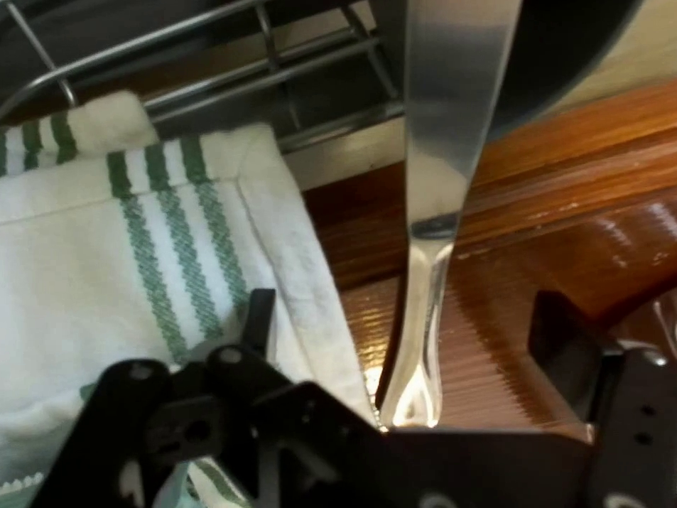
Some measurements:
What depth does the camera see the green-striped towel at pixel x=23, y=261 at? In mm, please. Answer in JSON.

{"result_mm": 154}

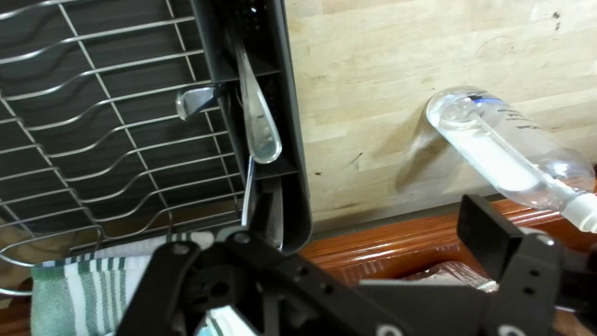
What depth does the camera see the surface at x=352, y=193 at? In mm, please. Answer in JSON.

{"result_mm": 553}

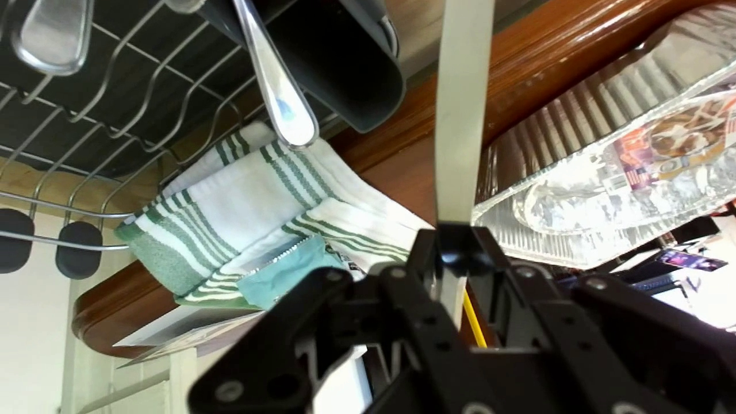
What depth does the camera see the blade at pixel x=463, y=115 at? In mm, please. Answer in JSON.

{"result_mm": 140}

